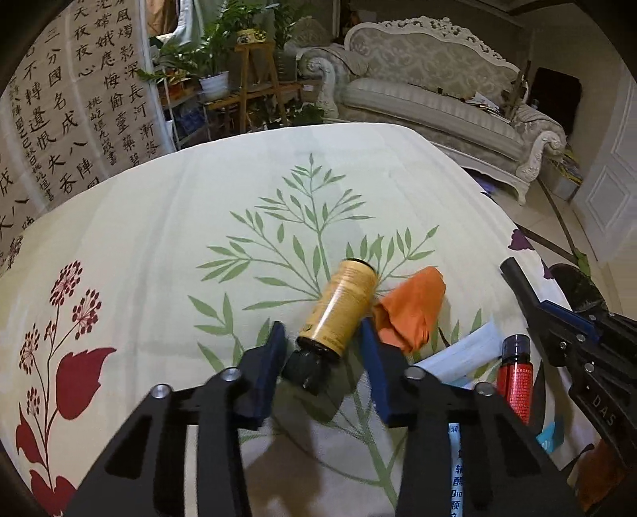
- the spot at pixel (246,147) vs the spot at pixel (384,442) farther: The spot at pixel (246,147).
- front-most of the spot at pixel (166,449), the spot at pixel (295,470): The spot at pixel (166,449).
- the spot at pixel (166,449) ↔ the spot at pixel (295,470) distance: 67 mm.
